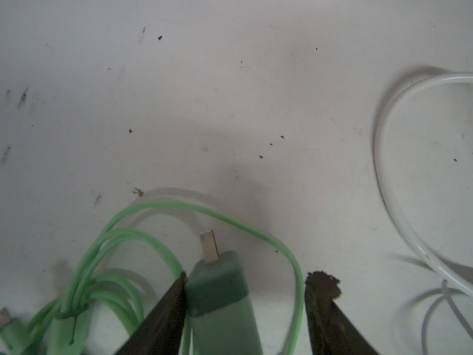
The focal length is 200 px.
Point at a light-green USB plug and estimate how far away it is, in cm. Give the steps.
Pixel: (219, 295)
Edge pixels: (187, 299), (249, 291)
Size in the image = sqrt((249 - 187)**2 + (299 - 291)**2) = 63 px
Actual size ~ 2.5 cm
Distance = focal length * actual size / size in the image = 200 * 2.5 / 63 = 7.9 cm
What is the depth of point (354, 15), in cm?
17.6
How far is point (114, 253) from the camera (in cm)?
12.0
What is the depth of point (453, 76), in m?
0.148
